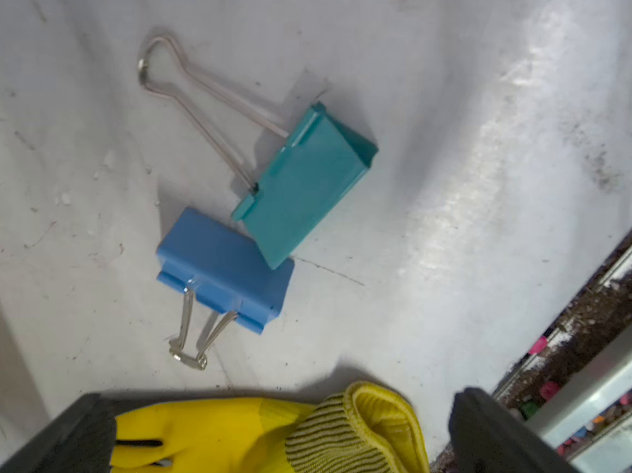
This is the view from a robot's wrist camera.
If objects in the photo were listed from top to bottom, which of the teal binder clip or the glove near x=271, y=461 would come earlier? the teal binder clip
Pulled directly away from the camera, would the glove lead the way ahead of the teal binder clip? yes
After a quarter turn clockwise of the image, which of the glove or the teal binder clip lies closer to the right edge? the teal binder clip
